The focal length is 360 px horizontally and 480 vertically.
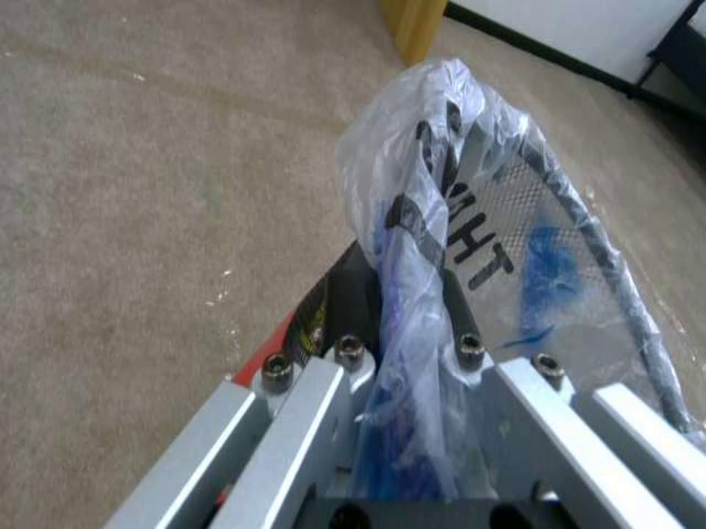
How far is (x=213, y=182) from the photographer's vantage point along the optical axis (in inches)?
23.85

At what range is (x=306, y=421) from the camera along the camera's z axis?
2.95 inches

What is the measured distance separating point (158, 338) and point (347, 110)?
23.17 inches

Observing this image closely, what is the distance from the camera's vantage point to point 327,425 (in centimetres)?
7.9

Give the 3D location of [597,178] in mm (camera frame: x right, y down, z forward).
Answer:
(865, -227, 1255)

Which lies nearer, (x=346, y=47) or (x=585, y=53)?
(x=346, y=47)

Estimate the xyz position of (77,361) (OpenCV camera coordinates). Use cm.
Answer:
(-31.5, 8.4, 40.5)

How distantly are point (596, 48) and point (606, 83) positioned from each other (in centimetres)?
22.0

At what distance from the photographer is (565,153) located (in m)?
1.251

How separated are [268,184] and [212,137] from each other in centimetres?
12.4

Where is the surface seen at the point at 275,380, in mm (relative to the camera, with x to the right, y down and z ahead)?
(-20, 22, 91)

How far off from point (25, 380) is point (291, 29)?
0.844 m

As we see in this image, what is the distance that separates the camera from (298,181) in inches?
26.83

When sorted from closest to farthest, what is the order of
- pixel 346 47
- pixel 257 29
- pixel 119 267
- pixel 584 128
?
pixel 119 267 → pixel 257 29 → pixel 346 47 → pixel 584 128

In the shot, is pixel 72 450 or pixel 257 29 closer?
pixel 72 450

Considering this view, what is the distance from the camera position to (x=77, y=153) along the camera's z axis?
53.7cm

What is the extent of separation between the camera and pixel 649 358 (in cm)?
17.8

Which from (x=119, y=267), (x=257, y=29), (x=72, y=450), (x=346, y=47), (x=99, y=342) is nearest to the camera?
(x=72, y=450)

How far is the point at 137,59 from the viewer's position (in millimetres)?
689

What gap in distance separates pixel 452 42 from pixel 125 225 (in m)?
1.278

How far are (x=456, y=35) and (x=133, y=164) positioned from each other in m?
1.293

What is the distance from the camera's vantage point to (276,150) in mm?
703

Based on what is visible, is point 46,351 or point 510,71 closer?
point 46,351
